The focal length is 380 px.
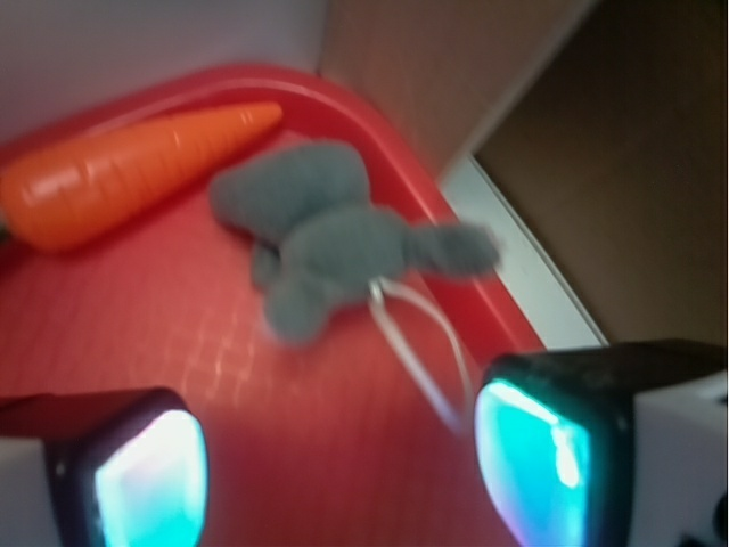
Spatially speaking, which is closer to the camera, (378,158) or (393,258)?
(393,258)

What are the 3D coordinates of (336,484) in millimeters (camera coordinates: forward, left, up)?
(114, 3, -63)

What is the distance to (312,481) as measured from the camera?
11.3cm

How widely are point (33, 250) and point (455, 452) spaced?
15.3 centimetres

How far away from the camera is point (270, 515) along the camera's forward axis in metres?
0.107

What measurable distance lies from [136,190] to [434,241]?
0.298 feet

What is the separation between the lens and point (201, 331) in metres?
0.118

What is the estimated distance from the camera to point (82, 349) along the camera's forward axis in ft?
0.360

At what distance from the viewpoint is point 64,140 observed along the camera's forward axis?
0.356 ft

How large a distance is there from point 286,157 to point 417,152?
50mm

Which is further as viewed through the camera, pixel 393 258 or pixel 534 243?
pixel 534 243

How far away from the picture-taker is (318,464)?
0.114m

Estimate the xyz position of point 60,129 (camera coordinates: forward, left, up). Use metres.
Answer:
(0.111, 0.090, 0.047)

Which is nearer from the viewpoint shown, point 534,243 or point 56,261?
point 56,261

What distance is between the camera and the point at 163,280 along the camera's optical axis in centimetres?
12.0

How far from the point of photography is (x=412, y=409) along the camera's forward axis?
0.410 ft

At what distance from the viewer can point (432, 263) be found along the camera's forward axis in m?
0.096

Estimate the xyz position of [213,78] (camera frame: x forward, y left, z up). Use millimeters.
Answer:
(128, 47, 70)

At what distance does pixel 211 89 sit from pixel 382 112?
2.39 inches

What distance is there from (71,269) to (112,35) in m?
0.072

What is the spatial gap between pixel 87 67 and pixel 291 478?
0.139m
